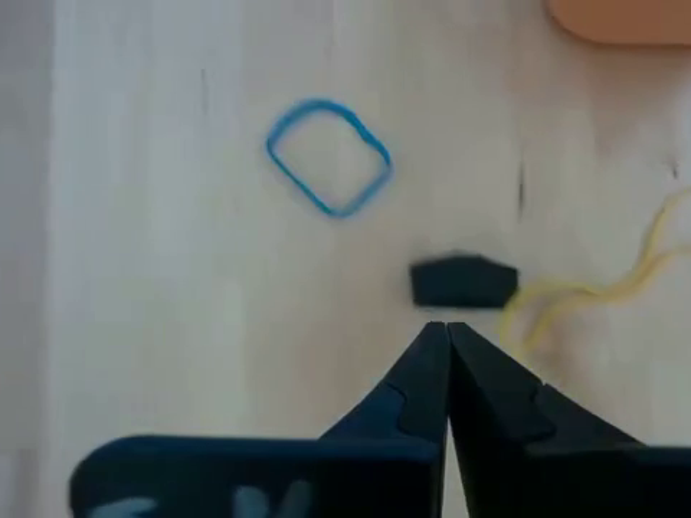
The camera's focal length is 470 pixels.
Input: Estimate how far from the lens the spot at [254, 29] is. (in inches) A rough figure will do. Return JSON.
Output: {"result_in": 10}
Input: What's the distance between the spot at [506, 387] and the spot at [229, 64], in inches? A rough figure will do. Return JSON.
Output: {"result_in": 9}
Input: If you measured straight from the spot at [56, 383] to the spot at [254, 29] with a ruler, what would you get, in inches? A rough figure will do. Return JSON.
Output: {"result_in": 8}
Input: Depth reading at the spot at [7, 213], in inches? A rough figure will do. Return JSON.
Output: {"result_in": 9}
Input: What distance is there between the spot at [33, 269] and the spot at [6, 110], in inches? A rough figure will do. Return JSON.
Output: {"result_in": 3}
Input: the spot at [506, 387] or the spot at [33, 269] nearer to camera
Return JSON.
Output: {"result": "spot at [506, 387]"}
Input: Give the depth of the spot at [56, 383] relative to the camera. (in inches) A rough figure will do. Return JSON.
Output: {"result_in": 9}
